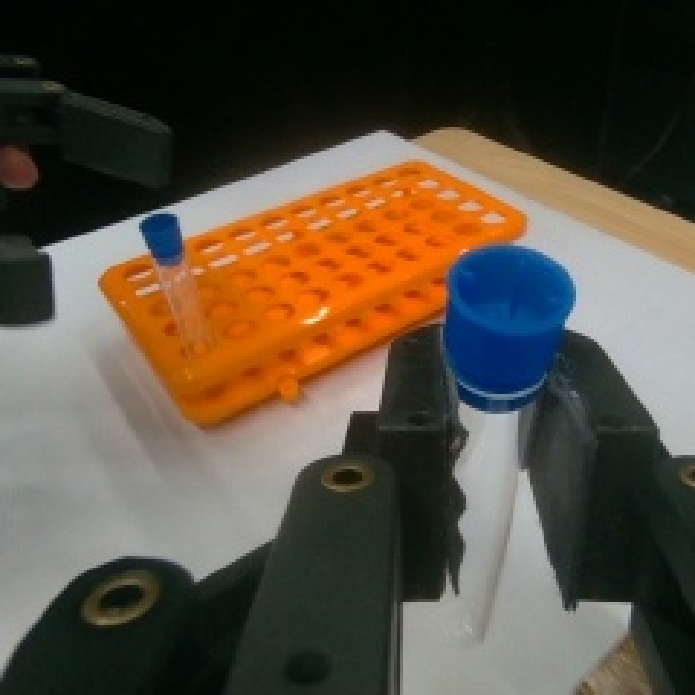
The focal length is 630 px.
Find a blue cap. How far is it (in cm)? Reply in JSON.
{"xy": [505, 340], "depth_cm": 7.0}
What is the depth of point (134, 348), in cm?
39.0
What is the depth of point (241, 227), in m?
0.407
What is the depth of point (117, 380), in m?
0.369
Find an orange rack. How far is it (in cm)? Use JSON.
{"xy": [348, 276], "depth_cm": 36.3}
